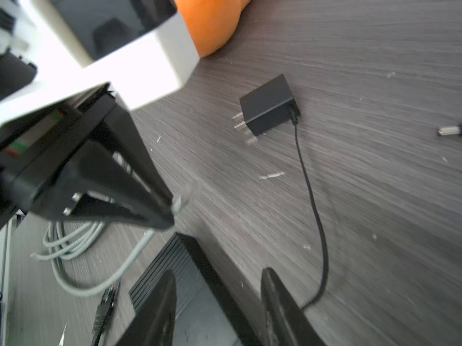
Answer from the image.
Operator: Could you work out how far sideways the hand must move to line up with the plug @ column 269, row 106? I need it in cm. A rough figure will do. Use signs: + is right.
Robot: 5
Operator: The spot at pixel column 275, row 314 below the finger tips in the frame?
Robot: yes
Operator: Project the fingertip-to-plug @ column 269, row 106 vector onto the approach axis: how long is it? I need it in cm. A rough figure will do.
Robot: 14
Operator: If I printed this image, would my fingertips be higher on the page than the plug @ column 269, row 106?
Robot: no
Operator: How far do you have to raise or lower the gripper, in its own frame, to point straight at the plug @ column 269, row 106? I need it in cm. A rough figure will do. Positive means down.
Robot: -3
